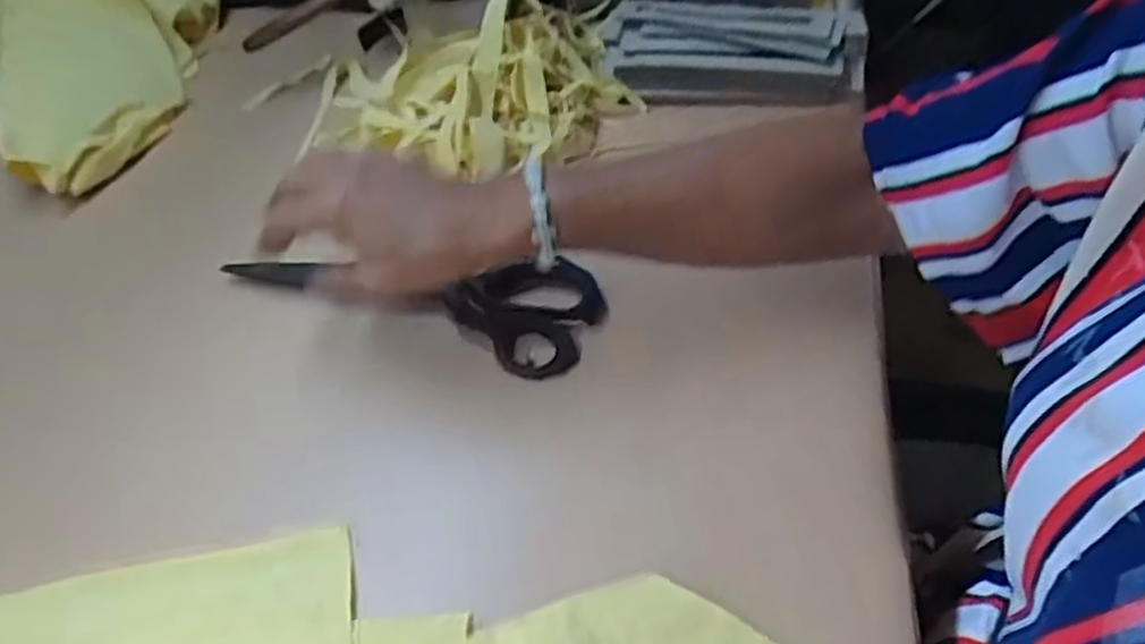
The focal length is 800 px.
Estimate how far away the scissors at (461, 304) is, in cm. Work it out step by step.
Edge pixels: (219, 270), (578, 265)
True span across the view ≈ 21.3 cm
Apparent span = √((578 - 219)² + (270 - 265)²) = 359 px
Distance = focal length · true span / apparent span = 800 · 21.3 / 359 = 47.5 cm
